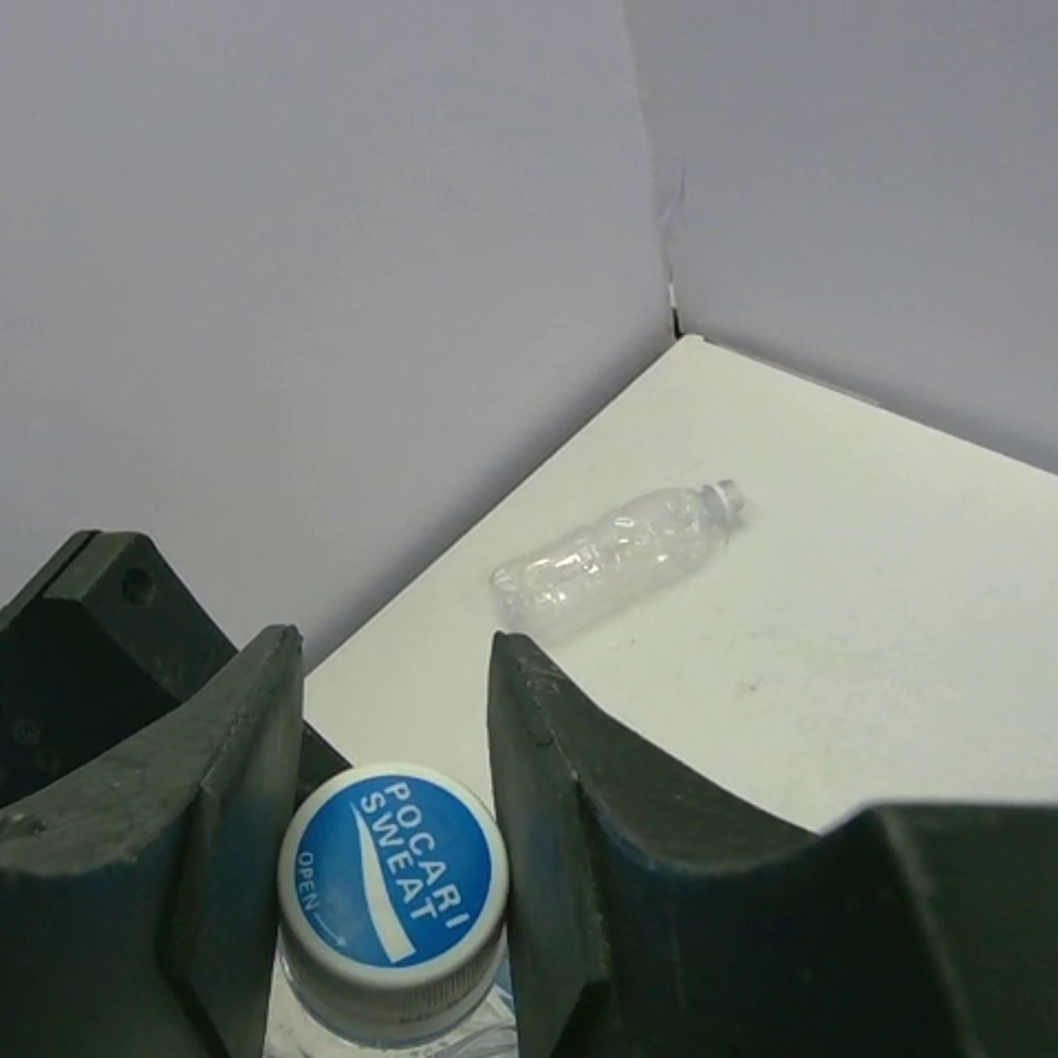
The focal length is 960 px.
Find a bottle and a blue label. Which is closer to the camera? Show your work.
Bottle: at (655, 538), depth ≈ 79.5 cm
Blue label: at (395, 849), depth ≈ 11.7 cm
Comparison: 11.7 < 79.5
Answer: blue label
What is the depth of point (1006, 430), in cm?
72.7
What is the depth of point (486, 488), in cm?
86.7
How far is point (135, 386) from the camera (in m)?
0.607
